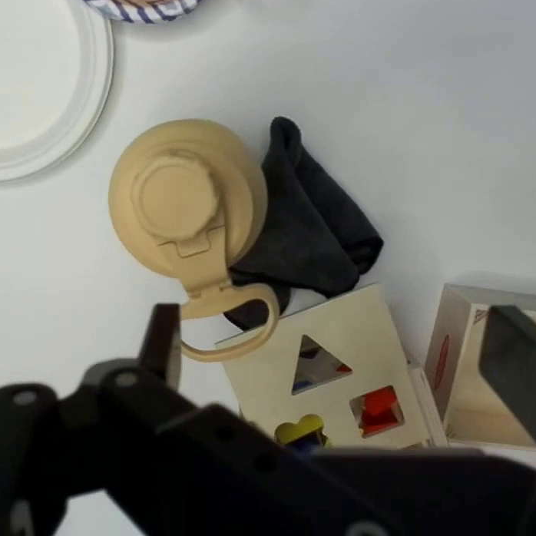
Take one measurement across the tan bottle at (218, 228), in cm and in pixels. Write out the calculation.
True span ≈ 6.8 cm
Opposite edges: (150, 268), (266, 202)
Span in pixels = √((266 - 150)² + (268 - 202)²) = 133 px
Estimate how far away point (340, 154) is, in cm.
49.9
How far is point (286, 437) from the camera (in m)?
0.43
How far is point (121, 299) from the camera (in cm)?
53.0
